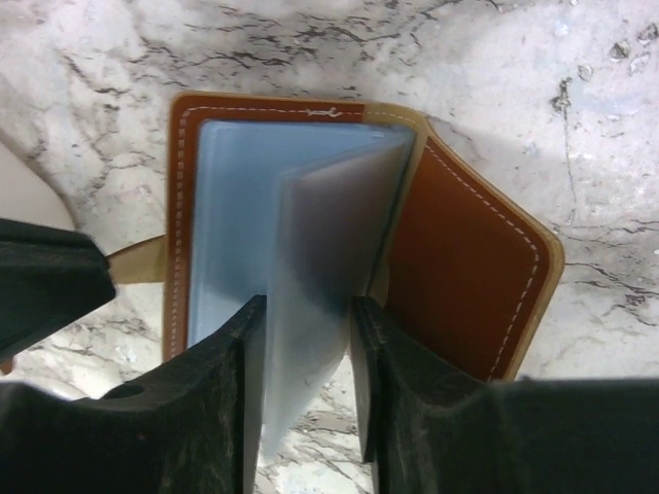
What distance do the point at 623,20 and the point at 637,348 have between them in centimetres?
10.6

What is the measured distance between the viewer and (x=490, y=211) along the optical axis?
11.8cm

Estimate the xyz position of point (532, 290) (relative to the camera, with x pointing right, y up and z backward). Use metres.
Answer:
(0.052, -0.011, -0.114)

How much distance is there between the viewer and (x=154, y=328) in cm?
23.4

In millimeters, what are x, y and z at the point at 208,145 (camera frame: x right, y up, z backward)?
(-31, 26, -114)

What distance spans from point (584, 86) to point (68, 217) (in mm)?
223

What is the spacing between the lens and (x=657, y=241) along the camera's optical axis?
136mm

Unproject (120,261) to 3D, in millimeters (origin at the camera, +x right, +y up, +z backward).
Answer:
(-60, -4, -129)

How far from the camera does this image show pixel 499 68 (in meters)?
0.130

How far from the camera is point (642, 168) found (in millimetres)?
129

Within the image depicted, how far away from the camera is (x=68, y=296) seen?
10.0 centimetres

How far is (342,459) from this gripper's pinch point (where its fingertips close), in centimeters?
12.4

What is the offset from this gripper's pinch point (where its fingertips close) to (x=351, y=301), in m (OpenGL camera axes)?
(0.014, 0.001, -0.003)

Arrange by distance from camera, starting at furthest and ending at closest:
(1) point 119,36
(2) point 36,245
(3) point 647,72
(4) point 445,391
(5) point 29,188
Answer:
(5) point 29,188 > (1) point 119,36 > (3) point 647,72 > (2) point 36,245 > (4) point 445,391

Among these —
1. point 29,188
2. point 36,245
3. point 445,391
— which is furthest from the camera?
point 29,188

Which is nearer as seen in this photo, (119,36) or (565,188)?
(565,188)

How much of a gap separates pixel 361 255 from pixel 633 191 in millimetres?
84

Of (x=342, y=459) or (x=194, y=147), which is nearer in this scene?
(x=194, y=147)

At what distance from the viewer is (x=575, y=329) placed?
15.8 centimetres

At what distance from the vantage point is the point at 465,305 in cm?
12.7

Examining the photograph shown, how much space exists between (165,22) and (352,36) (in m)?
0.070

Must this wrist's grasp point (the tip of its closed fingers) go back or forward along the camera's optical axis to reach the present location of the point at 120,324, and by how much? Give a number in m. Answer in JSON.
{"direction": "forward", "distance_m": 0.094}

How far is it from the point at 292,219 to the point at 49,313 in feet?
0.198

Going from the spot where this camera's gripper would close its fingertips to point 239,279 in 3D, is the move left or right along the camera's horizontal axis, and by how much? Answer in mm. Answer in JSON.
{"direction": "left", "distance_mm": 20}

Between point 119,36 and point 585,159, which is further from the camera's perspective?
point 119,36

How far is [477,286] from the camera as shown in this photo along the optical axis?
0.124 meters

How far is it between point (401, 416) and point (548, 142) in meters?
0.105
